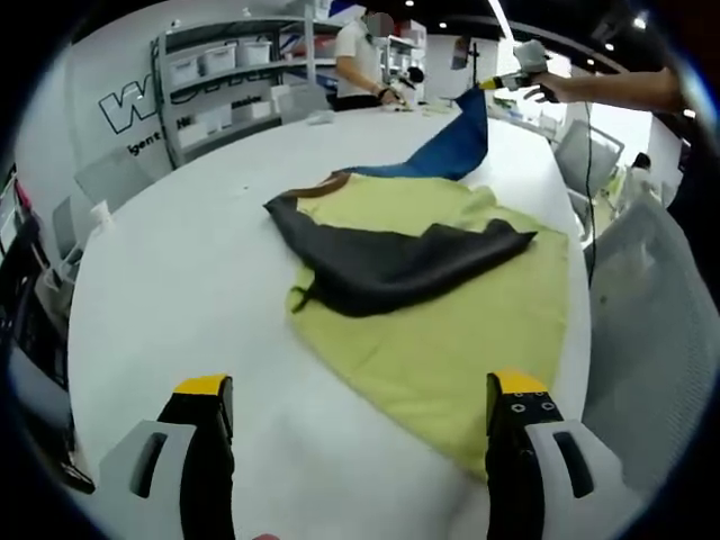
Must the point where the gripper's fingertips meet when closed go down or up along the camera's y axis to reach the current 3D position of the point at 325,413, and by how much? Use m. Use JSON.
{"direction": "down", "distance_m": 0.052}

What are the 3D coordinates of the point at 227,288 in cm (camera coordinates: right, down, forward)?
(-15.0, 2.1, 23.2)

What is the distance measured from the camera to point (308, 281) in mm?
221

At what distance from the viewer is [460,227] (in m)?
0.292

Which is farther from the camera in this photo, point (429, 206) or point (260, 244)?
point (429, 206)

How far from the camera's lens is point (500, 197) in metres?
0.375

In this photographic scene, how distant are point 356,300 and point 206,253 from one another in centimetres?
22.5

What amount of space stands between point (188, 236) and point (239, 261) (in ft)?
0.485

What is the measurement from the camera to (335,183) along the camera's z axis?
14.67 inches

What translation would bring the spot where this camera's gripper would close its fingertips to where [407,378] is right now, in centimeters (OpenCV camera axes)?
(3.4, 3.0, 3.7)

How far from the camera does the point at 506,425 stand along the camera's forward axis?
0.206 ft

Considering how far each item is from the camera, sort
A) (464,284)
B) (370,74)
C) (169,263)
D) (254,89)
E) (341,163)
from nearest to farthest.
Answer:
(464,284) < (169,263) < (341,163) < (370,74) < (254,89)

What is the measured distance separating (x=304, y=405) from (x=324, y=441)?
3.1 cm

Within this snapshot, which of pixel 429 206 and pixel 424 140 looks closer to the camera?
pixel 429 206

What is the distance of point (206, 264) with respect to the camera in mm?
259

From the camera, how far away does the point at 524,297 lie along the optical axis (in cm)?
20.9

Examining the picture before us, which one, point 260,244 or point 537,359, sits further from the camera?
point 260,244

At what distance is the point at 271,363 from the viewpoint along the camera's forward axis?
174mm

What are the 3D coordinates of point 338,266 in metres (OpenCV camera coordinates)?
(-0.025, -0.003, 0.223)

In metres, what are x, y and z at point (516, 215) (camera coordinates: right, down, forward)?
(0.249, -0.089, 0.327)

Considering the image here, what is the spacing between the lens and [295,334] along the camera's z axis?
0.194 m

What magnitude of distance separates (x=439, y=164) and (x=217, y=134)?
1.988 m

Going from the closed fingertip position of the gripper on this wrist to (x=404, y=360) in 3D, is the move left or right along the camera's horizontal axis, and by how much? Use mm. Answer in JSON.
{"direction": "right", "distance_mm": 33}

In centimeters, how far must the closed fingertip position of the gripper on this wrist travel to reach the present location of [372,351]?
5.7

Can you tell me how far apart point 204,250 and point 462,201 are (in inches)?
15.41

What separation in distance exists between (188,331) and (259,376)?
0.101 meters

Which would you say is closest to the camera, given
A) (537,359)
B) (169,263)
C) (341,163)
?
(537,359)
